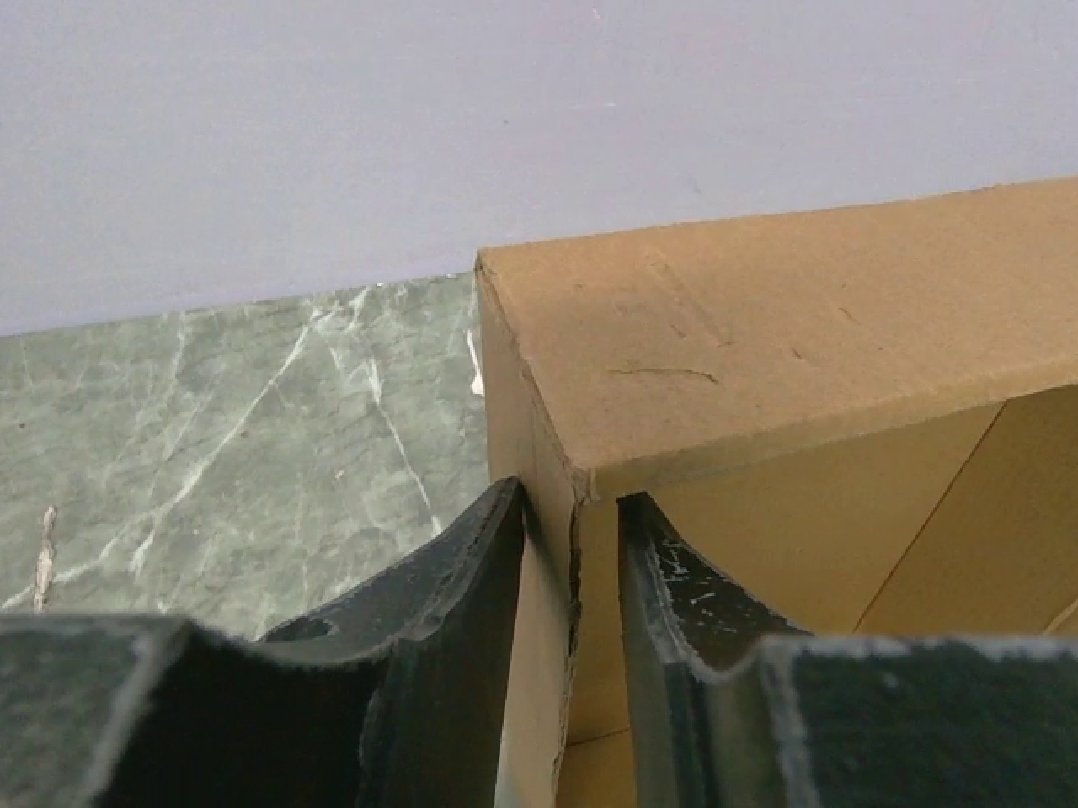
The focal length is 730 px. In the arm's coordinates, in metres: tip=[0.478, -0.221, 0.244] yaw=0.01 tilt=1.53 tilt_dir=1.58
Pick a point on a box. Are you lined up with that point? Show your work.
Box: at (947, 403)
Where the gripper would land, going straight down: (571, 493)
Gap right in the image ≈ 0.061 m
Gap up in the image ≈ -0.001 m
Image right, in the arm's axes = (cos(yaw), sin(yaw)) = (cos(0.01), sin(0.01)) = (1.000, 0.010)
Image up, in the arm's axes = (-sin(yaw), cos(yaw)) = (-0.010, 1.000)
Move = gap right × image right + gap up × image up = 0.061 × (1.000, 0.010) + (-0.001) × (-0.010, 1.000) = (0.061, 0.000) m
New position = tip + move = (0.478, -0.221) + (0.061, 0.000) = (0.539, -0.221) m
Length of the move = √(0.061² + 0.000²) = 0.061 m
Lined up (within 0.02 m)? 0.061 ≥ 0.02, so no
